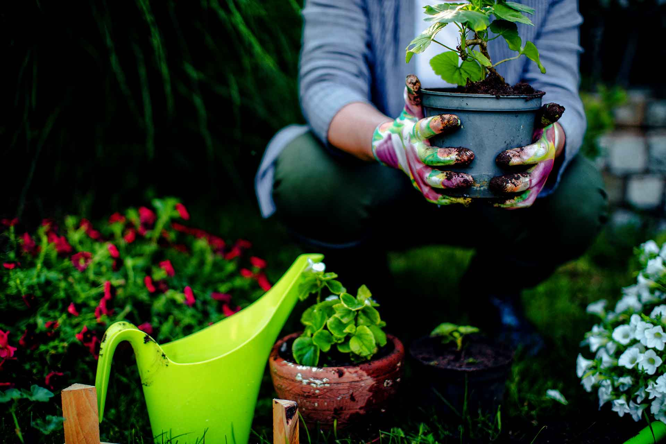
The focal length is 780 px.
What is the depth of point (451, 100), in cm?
88.7
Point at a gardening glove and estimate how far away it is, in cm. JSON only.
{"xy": [419, 150], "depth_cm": 92.6}
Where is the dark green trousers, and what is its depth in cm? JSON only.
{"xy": [409, 220], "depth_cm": 125.0}
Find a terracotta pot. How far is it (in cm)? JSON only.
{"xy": [338, 385], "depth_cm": 94.0}
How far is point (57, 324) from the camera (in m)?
1.062
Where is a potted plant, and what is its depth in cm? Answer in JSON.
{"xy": [338, 355], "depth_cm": 100.5}
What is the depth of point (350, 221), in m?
1.178
